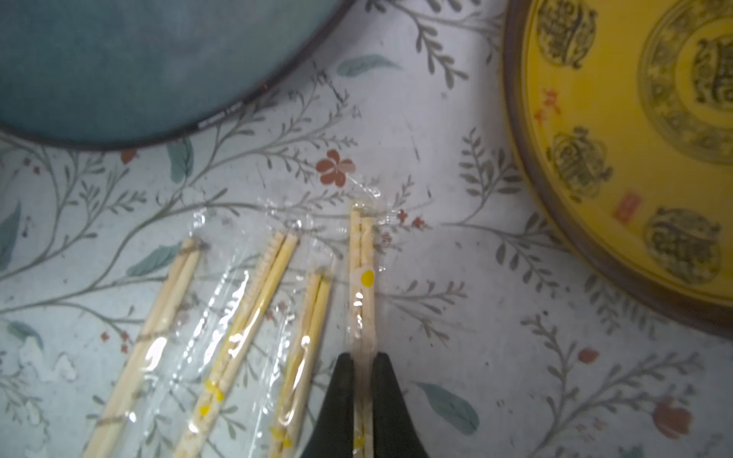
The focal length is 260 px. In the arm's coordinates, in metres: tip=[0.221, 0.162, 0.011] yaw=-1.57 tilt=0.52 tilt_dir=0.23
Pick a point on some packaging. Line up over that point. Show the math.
Packaging: pixel (358, 202)
Spot straight below the gripper: (366, 366)
Offset right in the picture: about -0.003 m
Offset up in the picture: about 0.059 m
Picture right, in the arm's axes = (cos(yaw), sin(yaw)) = (cos(-1.57), sin(-1.57)) = (0.001, -1.000)
Picture up, in the arm's axes = (-sin(yaw), cos(yaw)) = (1.000, 0.001)
Move = offset right * picture right + offset up * picture up = -0.003 * (0.001, -1.000) + 0.059 * (1.000, 0.001) = (0.059, 0.003) m
Target = tip + move = (0.221, 0.162) + (0.059, 0.003) = (0.280, 0.165) m
Length of the move = sqrt(0.059^2 + 0.003^2) = 0.059 m
Lined up to begin with (within 0.02 m)? 0.059 >= 0.02, so no
